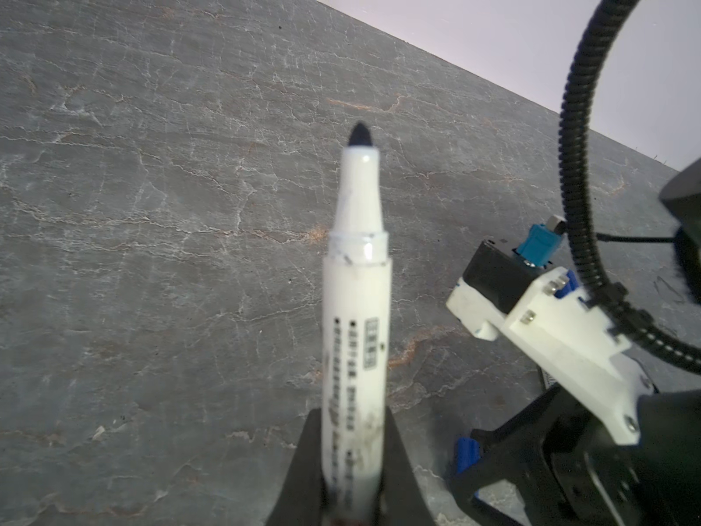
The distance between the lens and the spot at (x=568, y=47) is 447 millimetres.
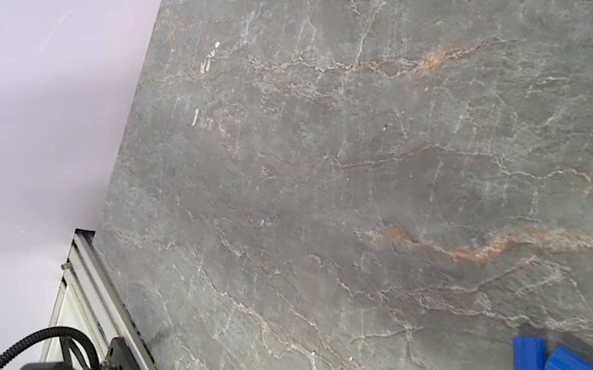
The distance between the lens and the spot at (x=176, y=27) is 538 millimetres.
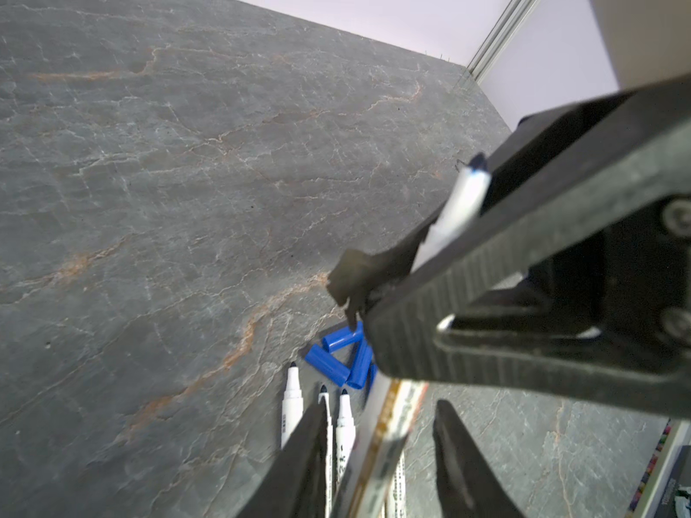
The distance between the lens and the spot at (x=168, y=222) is 238 millimetres.
